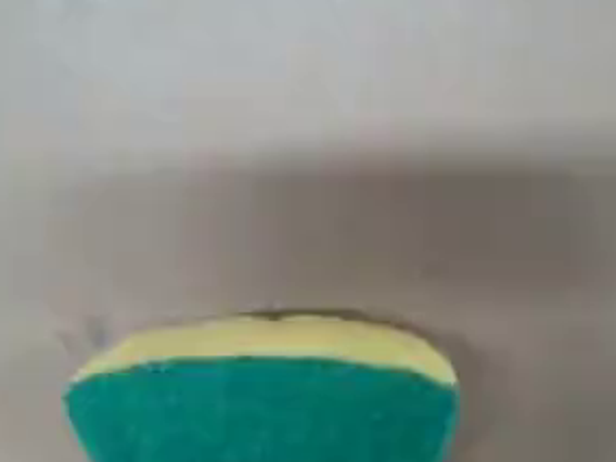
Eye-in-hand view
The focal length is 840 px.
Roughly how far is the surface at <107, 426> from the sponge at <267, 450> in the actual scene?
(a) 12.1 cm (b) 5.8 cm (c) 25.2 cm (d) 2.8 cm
d
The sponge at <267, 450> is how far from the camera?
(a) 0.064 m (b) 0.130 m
b
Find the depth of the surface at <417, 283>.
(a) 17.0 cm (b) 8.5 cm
a
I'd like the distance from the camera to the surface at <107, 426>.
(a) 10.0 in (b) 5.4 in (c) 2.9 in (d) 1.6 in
b
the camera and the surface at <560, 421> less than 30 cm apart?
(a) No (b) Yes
b
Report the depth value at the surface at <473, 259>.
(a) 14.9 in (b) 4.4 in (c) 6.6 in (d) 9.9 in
c
